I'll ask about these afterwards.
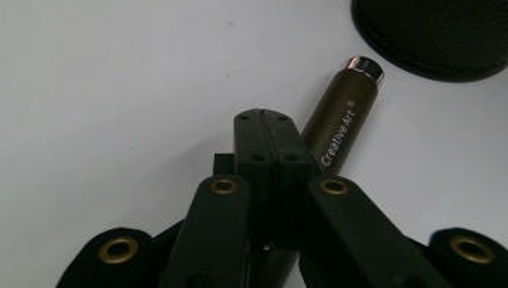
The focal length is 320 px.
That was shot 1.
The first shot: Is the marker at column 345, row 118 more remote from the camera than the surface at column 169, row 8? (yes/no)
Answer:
no
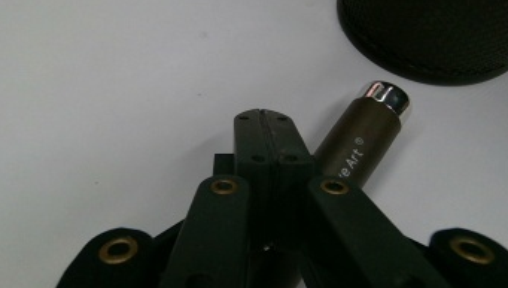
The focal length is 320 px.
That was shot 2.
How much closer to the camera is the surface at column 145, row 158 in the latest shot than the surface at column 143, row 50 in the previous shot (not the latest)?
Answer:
2.7 cm
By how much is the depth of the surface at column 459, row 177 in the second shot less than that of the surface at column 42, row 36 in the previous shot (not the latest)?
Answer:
2.9 cm
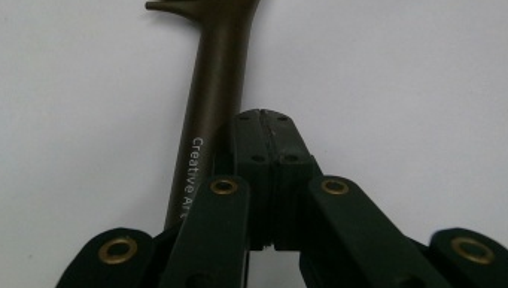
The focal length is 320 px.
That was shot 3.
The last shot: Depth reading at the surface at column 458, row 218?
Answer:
about 11.4 cm
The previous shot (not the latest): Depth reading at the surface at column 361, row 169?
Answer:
about 9.4 cm
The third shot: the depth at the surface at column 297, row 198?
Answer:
about 7.8 cm
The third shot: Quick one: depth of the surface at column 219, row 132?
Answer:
about 9.7 cm
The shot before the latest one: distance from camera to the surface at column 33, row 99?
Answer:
about 13.4 cm
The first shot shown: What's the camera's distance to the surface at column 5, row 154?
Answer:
about 12.0 cm
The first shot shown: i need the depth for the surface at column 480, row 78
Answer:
about 15.5 cm
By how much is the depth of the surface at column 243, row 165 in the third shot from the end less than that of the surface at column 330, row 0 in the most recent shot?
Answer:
6.6 cm
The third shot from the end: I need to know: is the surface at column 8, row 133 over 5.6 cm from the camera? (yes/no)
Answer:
yes
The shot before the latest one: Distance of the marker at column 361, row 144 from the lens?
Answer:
about 9.5 cm
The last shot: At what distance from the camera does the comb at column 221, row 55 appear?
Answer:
about 11.6 cm
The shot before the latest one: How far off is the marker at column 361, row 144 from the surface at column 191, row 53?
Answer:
about 8.7 cm
